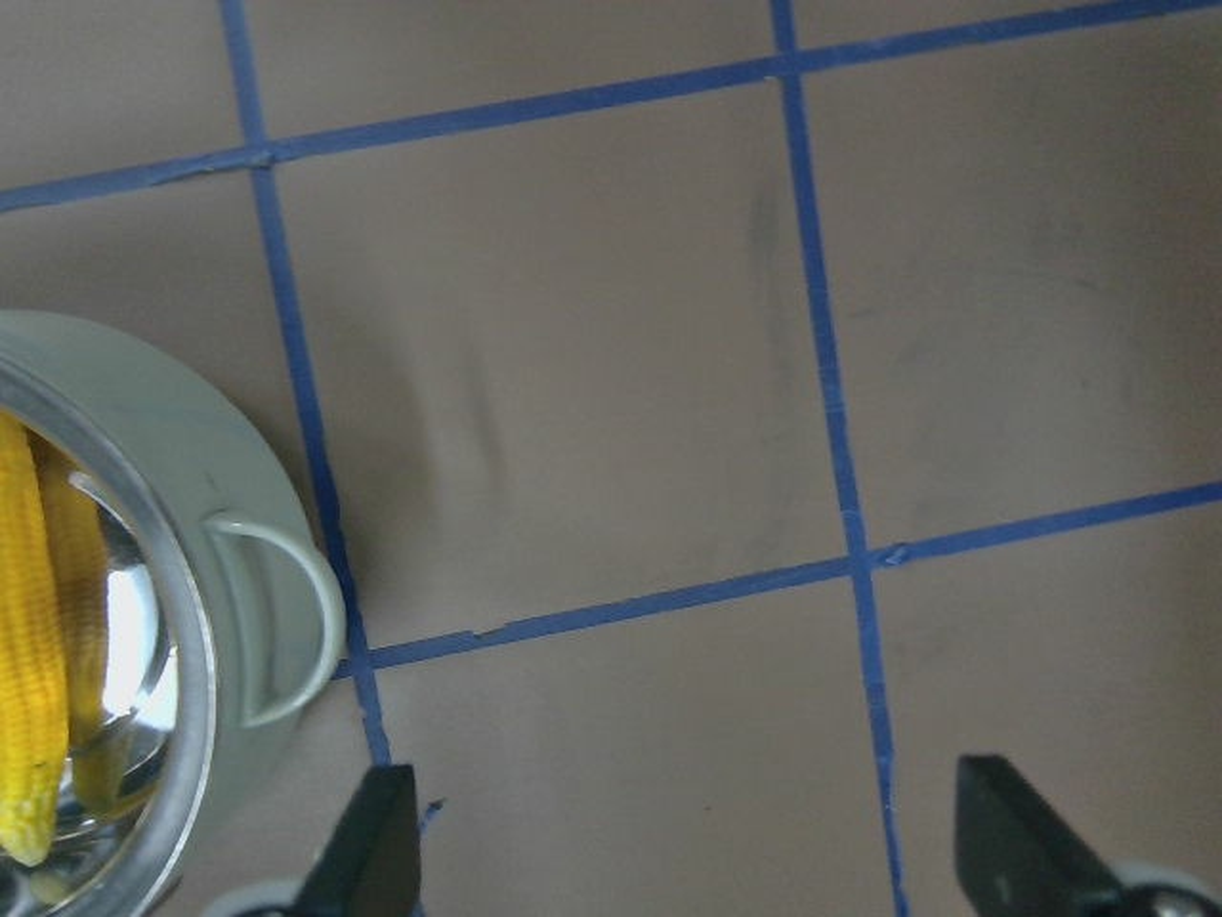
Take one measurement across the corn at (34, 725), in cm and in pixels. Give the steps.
True span ≈ 15.5 cm
Endpoints: (34, 470), (34, 864)
Span in pixels = 864 − 470 = 394 px
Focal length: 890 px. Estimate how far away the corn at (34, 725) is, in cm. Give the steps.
Distance from the camera = focal length × true span / span in pixels = 890 × 15.5 / 394 = 35.0 cm
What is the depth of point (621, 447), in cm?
42.1
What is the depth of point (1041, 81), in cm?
41.5
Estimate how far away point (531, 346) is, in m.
0.413
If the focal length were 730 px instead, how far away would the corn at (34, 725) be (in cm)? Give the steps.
Distance from the camera = focal length × true span / span in pixels = 730 × 15.5 / 394 = 28.7 cm
